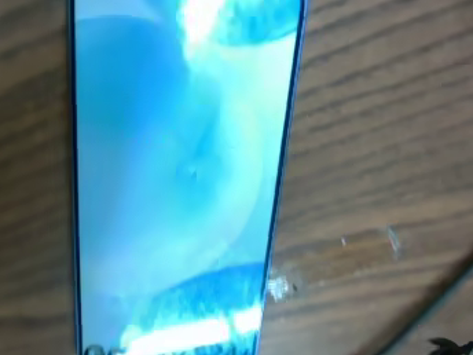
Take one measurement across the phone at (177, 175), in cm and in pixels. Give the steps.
Actual size ≈ 7.4 cm
Edges: (74, 175), (281, 175)
Apparent size = 281 - 74 = 207 px
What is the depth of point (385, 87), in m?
0.164
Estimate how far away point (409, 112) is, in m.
0.168
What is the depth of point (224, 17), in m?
0.142
